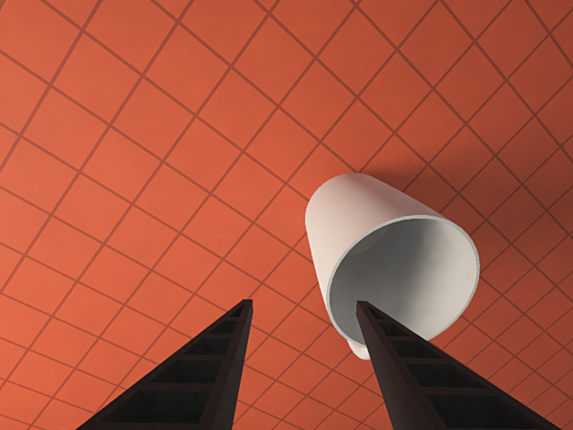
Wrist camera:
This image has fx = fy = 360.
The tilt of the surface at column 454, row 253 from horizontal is 87 deg.
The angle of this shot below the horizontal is 66 deg.
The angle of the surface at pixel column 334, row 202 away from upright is 5 deg.
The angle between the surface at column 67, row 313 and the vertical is 90 deg.
